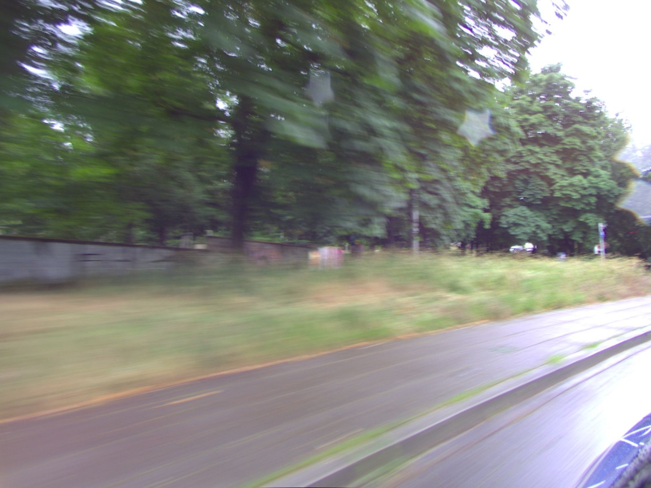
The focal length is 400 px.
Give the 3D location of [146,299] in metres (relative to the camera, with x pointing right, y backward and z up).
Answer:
(-2.45, -5.44, -0.74)

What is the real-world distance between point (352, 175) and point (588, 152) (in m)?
35.9

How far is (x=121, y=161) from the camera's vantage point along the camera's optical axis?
18149 mm

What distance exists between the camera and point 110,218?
61.1 feet

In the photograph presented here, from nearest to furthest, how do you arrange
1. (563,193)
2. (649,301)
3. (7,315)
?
1. (7,315)
2. (649,301)
3. (563,193)

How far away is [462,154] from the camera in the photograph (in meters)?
22.1

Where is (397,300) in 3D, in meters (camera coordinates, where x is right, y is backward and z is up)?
(1.37, -7.81, -1.04)

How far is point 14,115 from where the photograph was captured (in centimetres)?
587

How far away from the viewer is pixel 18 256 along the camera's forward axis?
38.3ft

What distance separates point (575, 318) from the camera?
8.07 meters

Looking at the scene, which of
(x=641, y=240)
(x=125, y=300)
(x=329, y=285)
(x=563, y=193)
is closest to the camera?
(x=125, y=300)

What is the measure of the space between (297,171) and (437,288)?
14.3 feet

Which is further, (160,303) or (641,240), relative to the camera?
(641,240)

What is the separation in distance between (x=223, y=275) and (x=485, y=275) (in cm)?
655

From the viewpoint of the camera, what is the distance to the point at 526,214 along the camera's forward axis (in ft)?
110

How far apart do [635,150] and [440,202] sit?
3174cm

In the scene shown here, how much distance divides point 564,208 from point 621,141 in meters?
9.28

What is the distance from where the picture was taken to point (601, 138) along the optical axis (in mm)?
40509

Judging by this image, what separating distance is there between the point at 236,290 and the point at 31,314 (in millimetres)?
3126

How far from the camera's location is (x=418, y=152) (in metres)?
9.29

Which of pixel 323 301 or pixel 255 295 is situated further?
pixel 323 301

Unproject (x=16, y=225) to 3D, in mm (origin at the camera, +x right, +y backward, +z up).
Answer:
(-15187, -19160, 852)

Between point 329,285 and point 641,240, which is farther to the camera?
point 641,240
